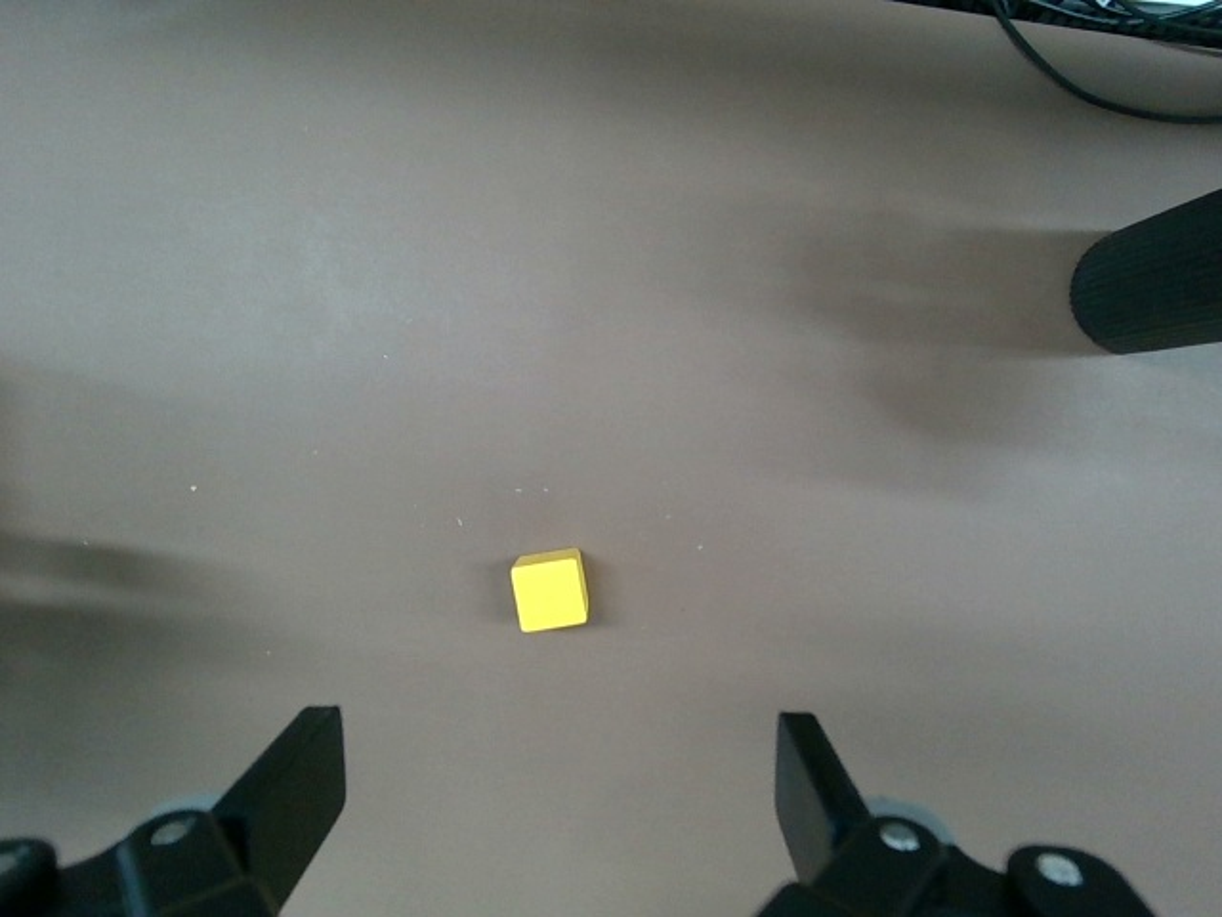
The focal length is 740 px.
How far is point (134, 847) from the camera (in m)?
0.103
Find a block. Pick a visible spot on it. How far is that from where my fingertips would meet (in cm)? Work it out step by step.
Where the fingertips would meet: at (567, 730), depth ≈ 16.4 cm
Block: at (552, 593), depth ≈ 54.6 cm
Ahead = object depth − fingertip depth = 54.6 − 16.4 = 38.2 cm
Right of the fingertips ≈ -3.6 cm
Down from the fingertips ≈ 3.7 cm
Distance = √(ahead² + right² + down²) = √(38.2² + (-3.6)² + 3.7²) = 38.5 cm
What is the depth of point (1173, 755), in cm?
58.9
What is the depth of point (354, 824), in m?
0.611
